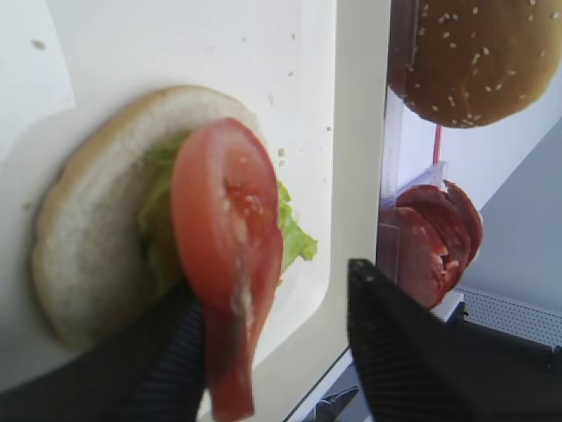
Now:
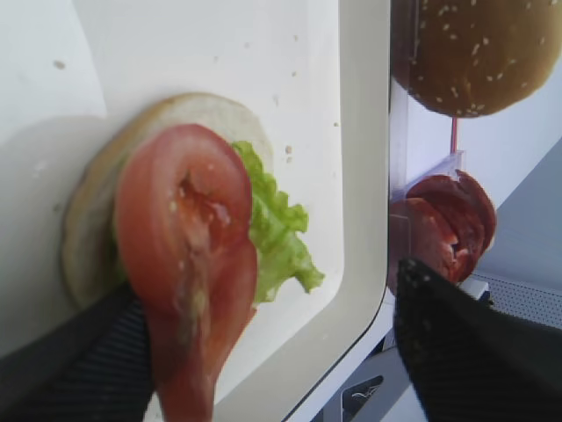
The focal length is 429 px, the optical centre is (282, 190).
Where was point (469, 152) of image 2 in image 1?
[450, 163]
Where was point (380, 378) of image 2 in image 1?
[356, 388]
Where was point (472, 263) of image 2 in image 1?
[458, 274]
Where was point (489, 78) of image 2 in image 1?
[488, 89]
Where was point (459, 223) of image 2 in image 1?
[447, 234]
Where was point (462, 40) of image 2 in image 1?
[461, 48]
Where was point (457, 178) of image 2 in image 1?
[445, 189]
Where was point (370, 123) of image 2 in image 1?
[364, 129]
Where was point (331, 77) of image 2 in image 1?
[326, 79]
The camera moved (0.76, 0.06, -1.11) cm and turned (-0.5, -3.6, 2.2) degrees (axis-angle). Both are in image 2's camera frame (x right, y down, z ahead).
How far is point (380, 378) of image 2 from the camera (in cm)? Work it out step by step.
Same point in image 1: (356, 388)
Lens distortion: small
Without the rotation = (356, 388) rotated by (0.5, 3.6, -2.2) degrees = (391, 383)
Parallax in x = 391 - 380 = 11 px
Pixels from centre = 391 - 282 = 109 px
Depth = (focal length * move right - pixels from centre * move ahead) / parallax = (429 * 0.76 - 109 * (-1.11)) / 11 = (326.04 - (-120.99)) / 11 = 447.03 / 11 = 40.6 cm
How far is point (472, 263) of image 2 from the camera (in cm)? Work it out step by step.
Same point in image 1: (458, 274)
Lens distortion: small
Without the rotation = (458, 274) rotated by (0.5, 3.6, -2.2) degrees = (493, 265)
Parallax in x = 493 - 472 = 21 px
Pixels from centre = 493 - 282 = 211 px
Depth = (focal length * move right - pixels from centre * move ahead) / parallax = (429 * 0.76 - 211 * (-1.11)) / 21 = (326.04 - (-234.21)) / 21 = 560.25 / 21 = 26.7 cm
